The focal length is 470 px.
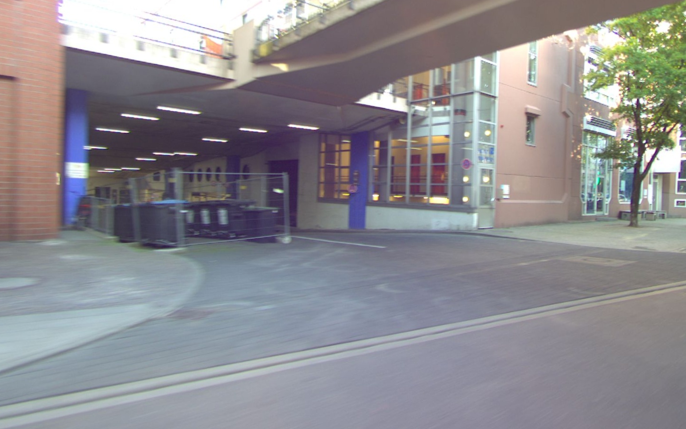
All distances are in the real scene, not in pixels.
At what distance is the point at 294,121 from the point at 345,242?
820cm

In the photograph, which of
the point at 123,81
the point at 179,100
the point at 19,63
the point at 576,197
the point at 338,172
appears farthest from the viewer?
the point at 338,172

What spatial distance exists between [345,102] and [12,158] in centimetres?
1045

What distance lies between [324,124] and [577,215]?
1318cm

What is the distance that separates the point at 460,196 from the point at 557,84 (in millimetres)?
7118

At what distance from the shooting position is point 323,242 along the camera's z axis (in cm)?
1365

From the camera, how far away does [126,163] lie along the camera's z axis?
39220 mm

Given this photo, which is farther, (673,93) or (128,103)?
(673,93)

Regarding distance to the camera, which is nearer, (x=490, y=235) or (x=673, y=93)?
(x=490, y=235)

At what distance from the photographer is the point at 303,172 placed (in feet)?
86.3

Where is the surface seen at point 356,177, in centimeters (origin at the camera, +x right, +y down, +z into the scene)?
(65, -171, 2257)

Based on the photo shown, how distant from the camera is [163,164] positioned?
41.1 meters

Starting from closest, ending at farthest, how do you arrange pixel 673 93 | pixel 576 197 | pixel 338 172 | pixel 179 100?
pixel 179 100, pixel 673 93, pixel 576 197, pixel 338 172

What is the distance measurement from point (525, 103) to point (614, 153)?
214 inches

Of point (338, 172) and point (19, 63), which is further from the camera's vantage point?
point (338, 172)

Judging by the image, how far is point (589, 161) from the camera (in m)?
23.8

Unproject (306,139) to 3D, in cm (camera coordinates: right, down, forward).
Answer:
(-206, -403, 2604)

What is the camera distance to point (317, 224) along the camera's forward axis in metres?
25.3

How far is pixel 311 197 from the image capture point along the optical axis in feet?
84.4

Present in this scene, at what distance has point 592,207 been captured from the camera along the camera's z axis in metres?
24.7

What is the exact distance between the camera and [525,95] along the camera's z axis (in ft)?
64.4

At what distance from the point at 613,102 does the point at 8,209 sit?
27378mm

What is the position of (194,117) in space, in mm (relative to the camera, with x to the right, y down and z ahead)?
(-6764, -4243, 21181)
